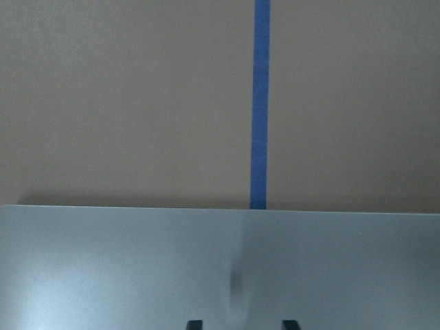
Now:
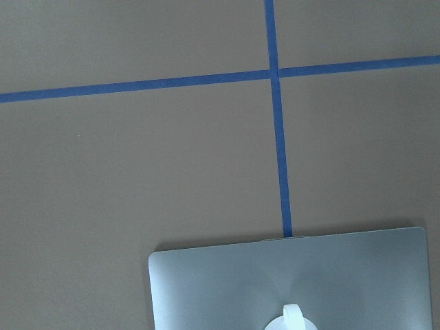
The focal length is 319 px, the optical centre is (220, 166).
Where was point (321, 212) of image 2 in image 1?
[322, 171]
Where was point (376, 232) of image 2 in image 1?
[421, 219]
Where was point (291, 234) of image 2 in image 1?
[263, 205]
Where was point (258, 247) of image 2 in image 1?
[197, 218]
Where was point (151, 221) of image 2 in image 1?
[15, 151]
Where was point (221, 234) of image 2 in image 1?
[137, 190]
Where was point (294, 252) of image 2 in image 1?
[264, 237]
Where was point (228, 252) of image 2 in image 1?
[141, 222]
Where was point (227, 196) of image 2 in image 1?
[156, 123]
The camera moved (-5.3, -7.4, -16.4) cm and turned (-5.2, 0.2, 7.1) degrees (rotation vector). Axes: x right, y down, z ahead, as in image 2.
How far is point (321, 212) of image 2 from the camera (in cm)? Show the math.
In image 1: (322, 171)
Lens distortion: small
Corrected for the turn = (322, 171) rotated by (5.2, -0.2, -7.1) degrees = (319, 129)
Disparity in y = 129 − 212 = -83 px
Pixels from centre = 129 − 166 = -37 px
Depth = (focal length × move down − pixels from centre × move ahead) ÷ disparity = (319 × (-7.4) − (-37) × (-16.4)) ÷ (-83) = (-2360.6 − 606.8) ÷ (-83) = -2967.4 ÷ (-83) = 35.8 cm
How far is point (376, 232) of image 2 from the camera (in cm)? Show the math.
In image 1: (421, 219)
Lens distortion: small
Corrected for the turn = (421, 219) rotated by (5.2, -0.2, -7.1) degrees = (421, 165)
Disparity in y = 165 − 232 = -67 px
Pixels from centre = 165 − 166 = -1 px
Depth = (focal length × move down − pixels from centre × move ahead) ÷ disparity = (319 × (-7.4) − (-1) × (-16.4)) ÷ (-67) = (-2360.6 − 16.4) ÷ (-67) = -2377 ÷ (-67) = 35.5 cm
